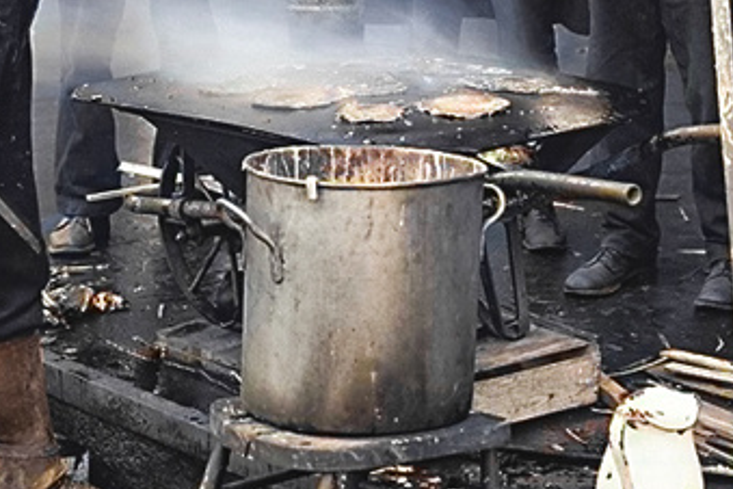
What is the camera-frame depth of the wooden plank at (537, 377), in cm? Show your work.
Edges: (474, 389), (601, 361)
Actual size parallel to the image plane ≈ 29.6 cm
Size in the image = √((601 - 474)² + (389 - 361)²) = 130 px
Focal length ≈ 2460 px
Distance from the camera = focal length × actual size / size in the image = 2460 × 29.6 / 130 = 560.1 cm
